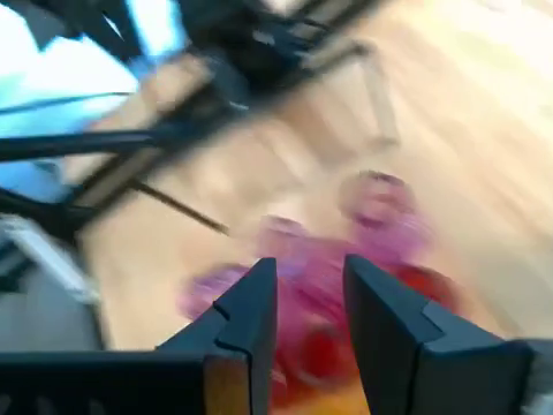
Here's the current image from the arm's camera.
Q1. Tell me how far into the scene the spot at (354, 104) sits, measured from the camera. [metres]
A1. The spot at (354, 104) sits about 0.453m away.

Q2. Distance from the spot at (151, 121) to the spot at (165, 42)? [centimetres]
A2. They're about 15.7cm apart.

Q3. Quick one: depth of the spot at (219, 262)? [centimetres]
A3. Around 45.4cm.

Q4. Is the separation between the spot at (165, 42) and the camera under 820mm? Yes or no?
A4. yes

